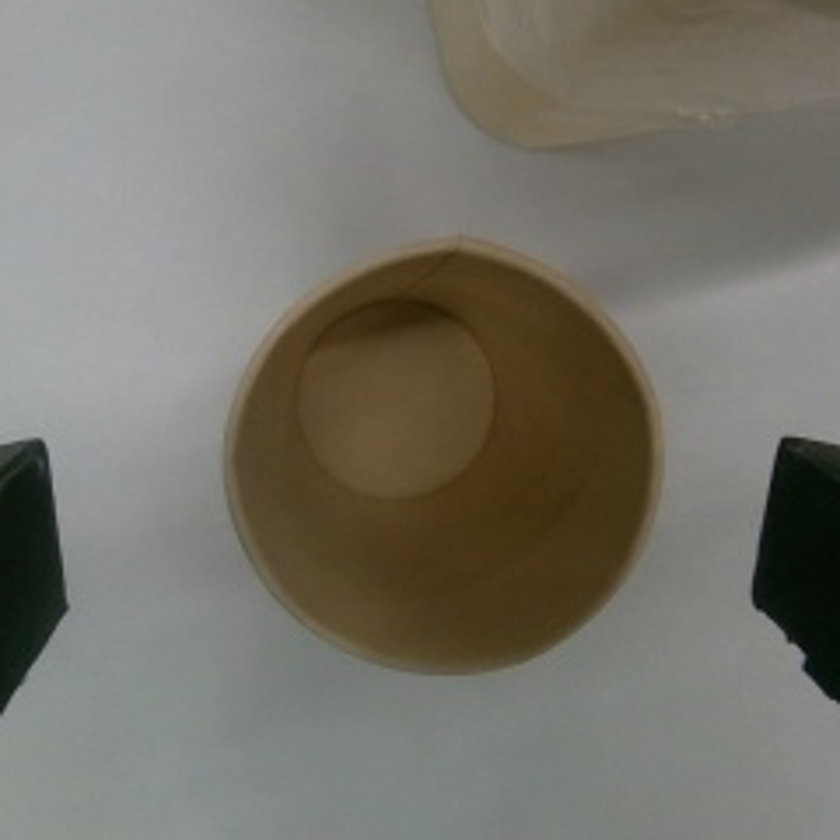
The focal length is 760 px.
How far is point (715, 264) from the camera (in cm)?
20.0
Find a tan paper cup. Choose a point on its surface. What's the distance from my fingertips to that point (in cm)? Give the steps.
Where the fingertips would meet: at (397, 470), depth ≈ 11.4 cm
Tan paper cup: at (442, 453), depth ≈ 20.6 cm
Ahead = object depth - fingertip depth = 20.6 - 11.4 = 9.2 cm
Right of the fingertips ≈ 2.0 cm
Down from the fingertips ≈ 0.1 cm
Distance = √(ahead² + right² + down²) = √(9.2² + 2.0² + 0.1²) = 9.4 cm
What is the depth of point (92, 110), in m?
0.187
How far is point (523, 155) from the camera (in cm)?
19.3
